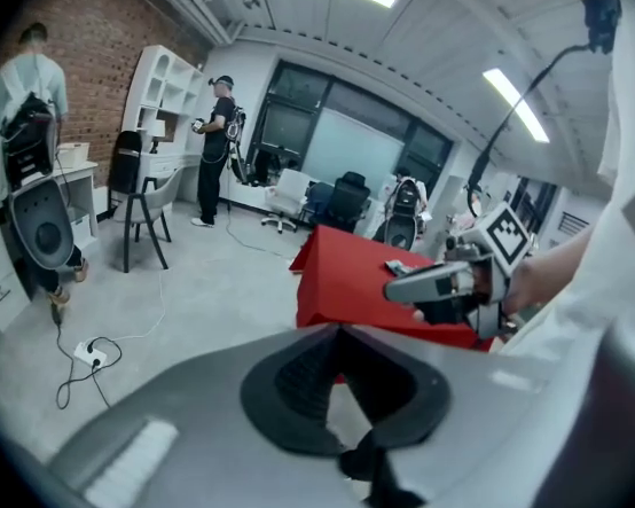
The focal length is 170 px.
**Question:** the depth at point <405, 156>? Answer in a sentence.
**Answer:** From the lens, point <405, 156> is about 274 cm away.

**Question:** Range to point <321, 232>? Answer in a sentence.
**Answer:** Point <321, 232> is at a depth of 81 cm.

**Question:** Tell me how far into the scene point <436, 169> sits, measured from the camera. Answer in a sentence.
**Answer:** The image puts point <436, 169> at a depth of 283 cm.

